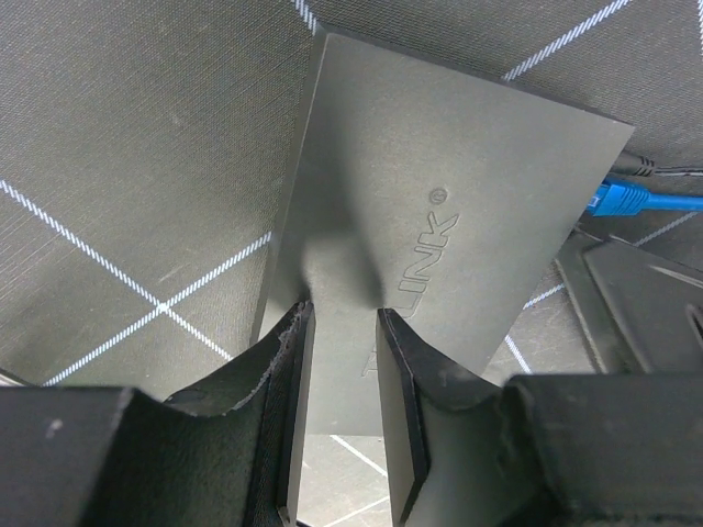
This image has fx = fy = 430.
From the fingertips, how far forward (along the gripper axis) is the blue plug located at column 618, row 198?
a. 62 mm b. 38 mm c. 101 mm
b.

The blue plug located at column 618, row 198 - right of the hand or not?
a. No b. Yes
b.

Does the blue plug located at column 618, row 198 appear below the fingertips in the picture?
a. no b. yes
a.

